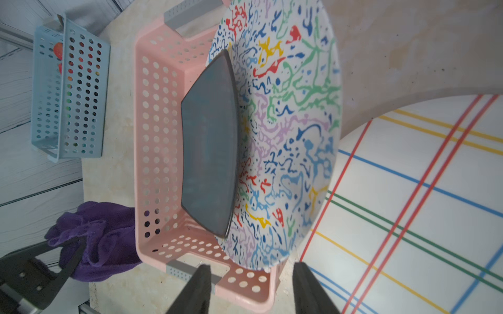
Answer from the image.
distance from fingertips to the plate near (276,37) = 13.7cm
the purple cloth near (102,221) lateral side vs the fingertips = left
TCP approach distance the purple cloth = 11.5cm
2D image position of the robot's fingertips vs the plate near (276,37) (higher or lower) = lower
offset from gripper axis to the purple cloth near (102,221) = 19.7cm left and 7.9cm down
